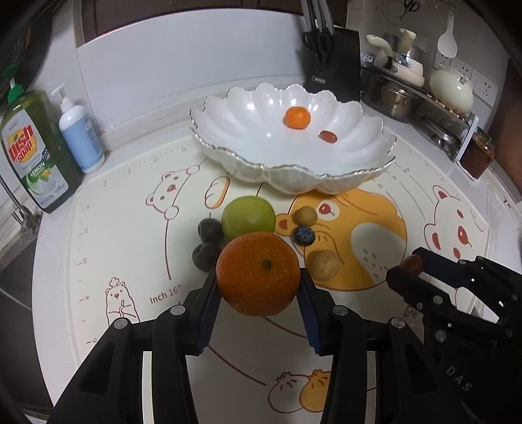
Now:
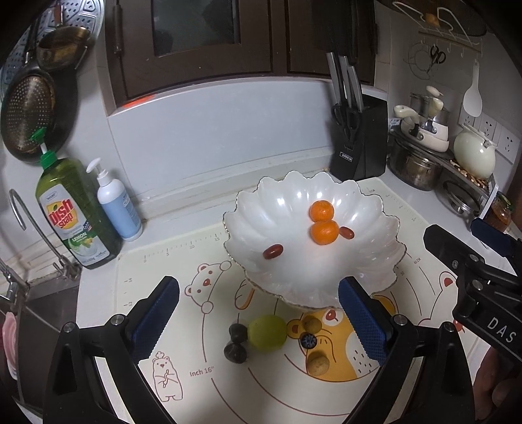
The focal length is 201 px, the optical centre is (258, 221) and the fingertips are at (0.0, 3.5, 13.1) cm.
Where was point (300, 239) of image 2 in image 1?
[277, 138]
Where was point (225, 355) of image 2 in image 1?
[194, 261]
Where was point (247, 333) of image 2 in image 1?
[222, 227]
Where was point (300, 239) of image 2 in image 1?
[276, 138]
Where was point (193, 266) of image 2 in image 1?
[156, 177]
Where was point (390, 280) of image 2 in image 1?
[385, 161]
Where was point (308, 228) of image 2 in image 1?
[283, 120]
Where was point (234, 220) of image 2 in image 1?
[203, 119]
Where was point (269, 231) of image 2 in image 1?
[241, 133]
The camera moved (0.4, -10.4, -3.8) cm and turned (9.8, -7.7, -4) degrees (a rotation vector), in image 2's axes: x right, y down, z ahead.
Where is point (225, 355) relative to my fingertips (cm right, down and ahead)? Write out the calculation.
In image 1: (194, 261)
Lens distortion: too large to triangulate
Estimated depth ≈ 20.3 cm
Right of the camera ≈ -4.0 cm
Down from the camera ≈ 16.3 cm
From the fingertips = (right, down, depth) − fingertips = (-4.0, 16.3, 20.3) − (0.0, 3.5, 13.1) = (-4.0, 12.8, 7.2) cm
Between the fingers? no
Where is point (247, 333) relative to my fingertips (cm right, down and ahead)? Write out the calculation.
In image 1: (222, 227)
Lens distortion: too large to triangulate
Estimated depth ≈ 22.2 cm
Right of the camera ≈ -1.4 cm
Down from the camera ≈ 13.9 cm
From the fingertips = (right, down, depth) − fingertips = (-1.4, 13.9, 22.2) − (0.0, 3.5, 13.1) = (-1.4, 10.4, 9.1) cm
Between the fingers? no
